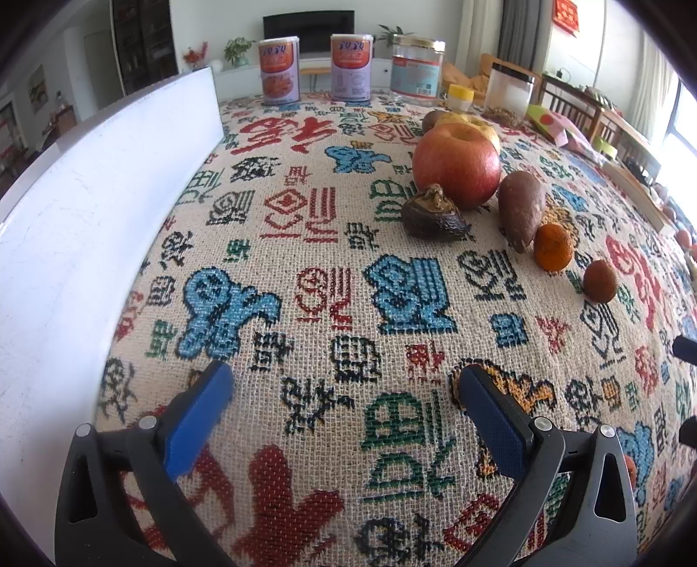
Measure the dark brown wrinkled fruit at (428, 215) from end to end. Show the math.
Physical size: about 3.3 cm
Opposite edges: (414, 195), (446, 241)
Size in the image = sqrt((446 - 414)^2 + (241 - 195)^2) = 56 px
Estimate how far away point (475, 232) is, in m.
0.17
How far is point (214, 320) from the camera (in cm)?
12.7
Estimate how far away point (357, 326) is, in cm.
12.7
